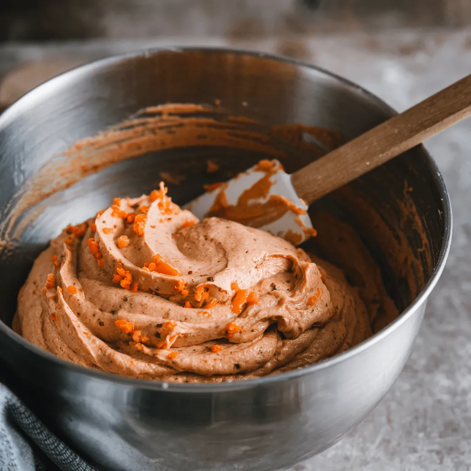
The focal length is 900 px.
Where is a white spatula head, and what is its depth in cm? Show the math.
Position in the image: (258, 202)
Endpoints: (186, 204), (306, 212)
Size in the image = √((306 − 186)² + (212 − 204)²) = 120 px
Actual size ≈ 6.0 cm
Distance from the camera = focal length × actual size / size in the image = 900 × 6.0 / 120 = 45.0 cm
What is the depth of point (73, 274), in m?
0.41
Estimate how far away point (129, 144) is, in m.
0.47
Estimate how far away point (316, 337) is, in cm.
39.7
